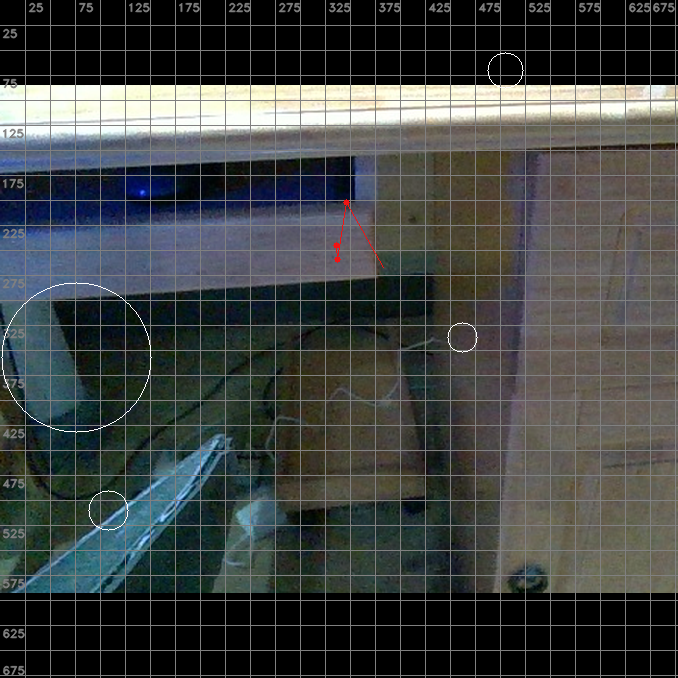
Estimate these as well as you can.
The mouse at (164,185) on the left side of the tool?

Yes.

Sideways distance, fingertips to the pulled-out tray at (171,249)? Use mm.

left: 167

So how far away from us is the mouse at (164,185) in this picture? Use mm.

369

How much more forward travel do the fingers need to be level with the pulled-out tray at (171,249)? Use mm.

269

